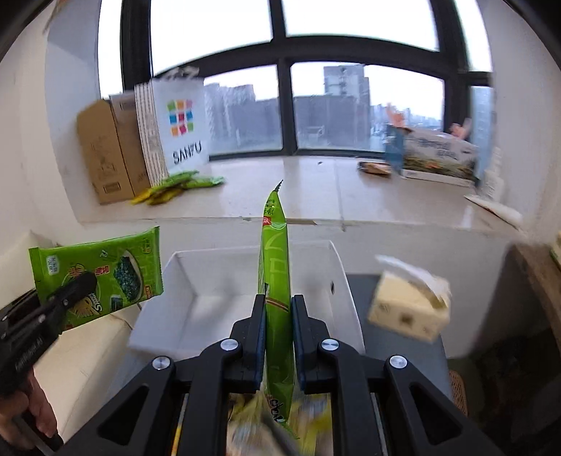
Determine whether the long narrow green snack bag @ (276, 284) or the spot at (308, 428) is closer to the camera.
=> the long narrow green snack bag @ (276, 284)
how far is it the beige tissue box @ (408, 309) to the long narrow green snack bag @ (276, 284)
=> 28.5 cm
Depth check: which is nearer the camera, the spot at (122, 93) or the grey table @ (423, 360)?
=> the grey table @ (423, 360)
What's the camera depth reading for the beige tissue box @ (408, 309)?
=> 28.9 cm
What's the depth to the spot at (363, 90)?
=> 73.1 cm
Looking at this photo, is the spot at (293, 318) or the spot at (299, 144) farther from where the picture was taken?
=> the spot at (299, 144)
